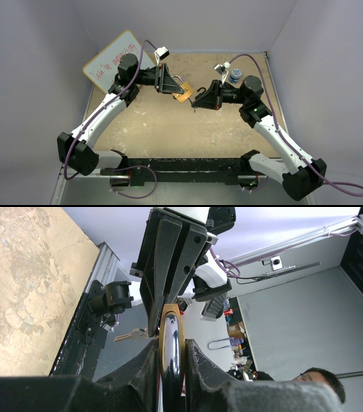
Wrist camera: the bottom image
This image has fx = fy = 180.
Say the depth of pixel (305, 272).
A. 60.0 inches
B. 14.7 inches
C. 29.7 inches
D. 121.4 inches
D. 121.4 inches
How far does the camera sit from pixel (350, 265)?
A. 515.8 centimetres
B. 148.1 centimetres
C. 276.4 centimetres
C. 276.4 centimetres
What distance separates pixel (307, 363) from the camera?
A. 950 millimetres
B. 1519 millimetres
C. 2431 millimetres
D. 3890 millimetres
C. 2431 millimetres
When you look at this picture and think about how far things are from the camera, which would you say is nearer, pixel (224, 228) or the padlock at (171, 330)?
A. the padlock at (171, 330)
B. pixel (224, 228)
A. the padlock at (171, 330)
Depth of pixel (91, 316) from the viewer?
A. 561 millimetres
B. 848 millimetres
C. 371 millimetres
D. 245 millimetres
A. 561 millimetres
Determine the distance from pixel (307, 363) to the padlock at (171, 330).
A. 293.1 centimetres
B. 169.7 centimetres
A. 293.1 centimetres
